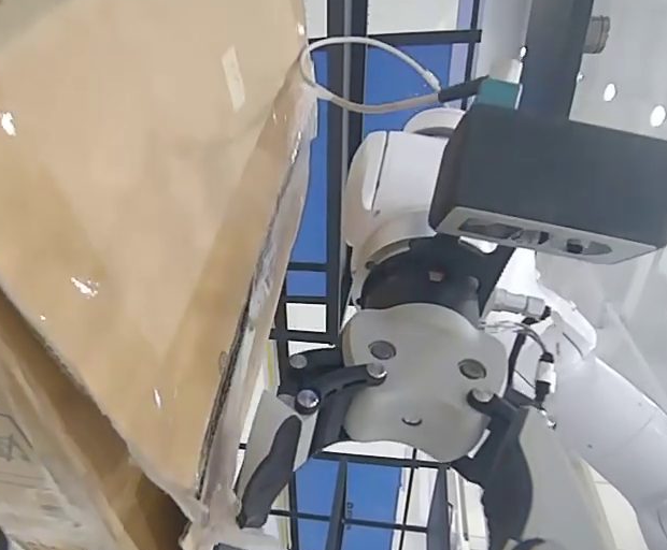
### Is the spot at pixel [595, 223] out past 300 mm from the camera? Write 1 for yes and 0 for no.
0

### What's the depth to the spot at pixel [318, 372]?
20.9 cm

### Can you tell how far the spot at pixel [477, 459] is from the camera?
21.8 cm

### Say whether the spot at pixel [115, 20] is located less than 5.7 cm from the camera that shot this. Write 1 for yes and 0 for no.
0

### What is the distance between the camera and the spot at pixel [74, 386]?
11.1 cm

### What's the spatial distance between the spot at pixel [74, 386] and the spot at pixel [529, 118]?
14.6 cm

